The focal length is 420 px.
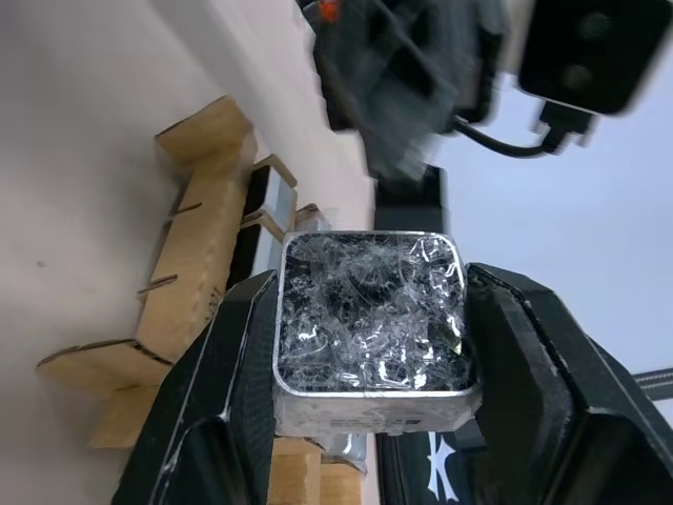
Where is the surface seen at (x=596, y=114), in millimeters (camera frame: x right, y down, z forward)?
(87, -44, 135)

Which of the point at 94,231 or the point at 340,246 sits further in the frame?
the point at 94,231

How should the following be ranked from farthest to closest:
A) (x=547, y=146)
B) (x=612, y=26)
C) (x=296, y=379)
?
(x=547, y=146) > (x=612, y=26) > (x=296, y=379)

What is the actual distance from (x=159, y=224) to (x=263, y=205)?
2.03 inches

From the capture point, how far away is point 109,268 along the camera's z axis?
0.169 m

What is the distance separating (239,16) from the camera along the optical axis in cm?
36.7

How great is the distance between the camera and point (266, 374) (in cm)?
8.0

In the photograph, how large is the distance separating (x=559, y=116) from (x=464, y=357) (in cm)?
10.7

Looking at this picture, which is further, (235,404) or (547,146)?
(547,146)

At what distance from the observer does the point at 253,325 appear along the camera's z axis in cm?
7.7

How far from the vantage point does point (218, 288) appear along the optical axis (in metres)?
0.171

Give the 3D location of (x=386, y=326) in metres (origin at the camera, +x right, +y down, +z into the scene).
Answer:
(0.012, 0.017, 0.091)

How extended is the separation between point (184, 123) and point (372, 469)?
11.34 inches

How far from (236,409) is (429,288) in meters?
0.053

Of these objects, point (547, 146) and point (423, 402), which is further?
point (547, 146)

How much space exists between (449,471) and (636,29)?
38.0cm

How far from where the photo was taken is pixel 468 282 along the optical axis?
98 mm

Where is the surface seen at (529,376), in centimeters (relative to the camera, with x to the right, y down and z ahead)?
(3.0, 2.0, 6.3)

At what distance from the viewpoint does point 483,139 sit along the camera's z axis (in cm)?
17.7

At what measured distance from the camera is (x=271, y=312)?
0.297 ft

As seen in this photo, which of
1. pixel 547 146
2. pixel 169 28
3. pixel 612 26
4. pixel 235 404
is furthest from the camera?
pixel 169 28

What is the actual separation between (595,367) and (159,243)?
185 mm

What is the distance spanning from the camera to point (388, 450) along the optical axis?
1.123 feet
